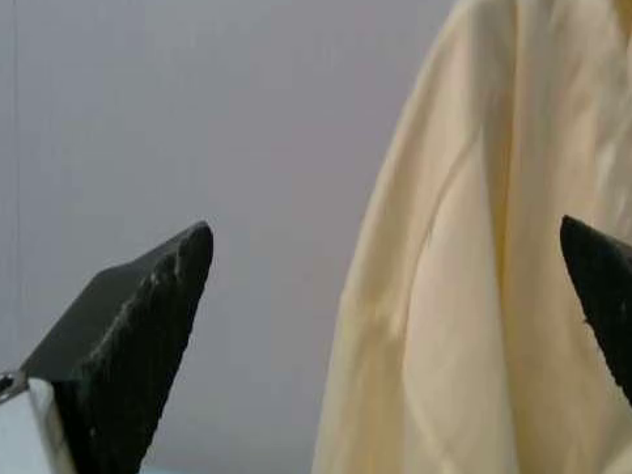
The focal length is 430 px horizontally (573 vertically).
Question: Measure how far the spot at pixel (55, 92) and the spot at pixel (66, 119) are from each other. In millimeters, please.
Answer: 31

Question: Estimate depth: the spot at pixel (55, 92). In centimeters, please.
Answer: 64.7

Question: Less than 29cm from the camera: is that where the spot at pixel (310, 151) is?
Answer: No

